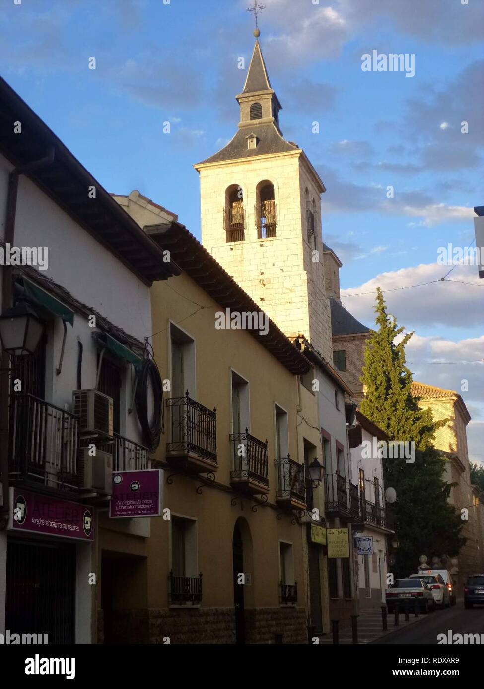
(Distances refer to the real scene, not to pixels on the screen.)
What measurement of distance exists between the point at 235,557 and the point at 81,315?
7.82m

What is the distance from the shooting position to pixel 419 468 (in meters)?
44.4

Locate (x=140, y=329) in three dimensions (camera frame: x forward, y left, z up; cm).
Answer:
(1356, 156, 23)

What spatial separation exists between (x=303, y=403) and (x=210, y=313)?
24.7 feet

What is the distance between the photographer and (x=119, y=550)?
11.9 meters

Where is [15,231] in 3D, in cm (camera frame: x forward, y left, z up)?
(1007, 258, 128)

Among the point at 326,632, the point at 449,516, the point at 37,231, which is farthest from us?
the point at 449,516

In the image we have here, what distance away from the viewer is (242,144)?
1667 inches

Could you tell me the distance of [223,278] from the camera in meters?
16.6

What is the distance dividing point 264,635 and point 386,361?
29.2 metres

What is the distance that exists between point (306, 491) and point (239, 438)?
21.8 ft

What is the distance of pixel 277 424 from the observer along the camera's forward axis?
21969 mm

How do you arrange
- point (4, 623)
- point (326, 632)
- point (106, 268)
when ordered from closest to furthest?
point (4, 623), point (106, 268), point (326, 632)

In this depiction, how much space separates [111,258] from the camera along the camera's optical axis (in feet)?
42.2

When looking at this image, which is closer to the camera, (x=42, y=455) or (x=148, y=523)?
(x=42, y=455)

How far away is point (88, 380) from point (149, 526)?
2705 millimetres

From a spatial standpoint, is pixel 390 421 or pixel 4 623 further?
pixel 390 421

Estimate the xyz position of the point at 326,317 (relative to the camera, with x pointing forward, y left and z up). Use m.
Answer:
(41.59, -3.96, 1.27)

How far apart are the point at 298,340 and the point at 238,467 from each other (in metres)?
7.38

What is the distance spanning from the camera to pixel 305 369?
912 inches

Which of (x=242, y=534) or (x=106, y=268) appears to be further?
(x=242, y=534)

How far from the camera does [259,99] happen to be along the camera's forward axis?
43.5 metres

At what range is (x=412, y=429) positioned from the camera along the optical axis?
147 ft
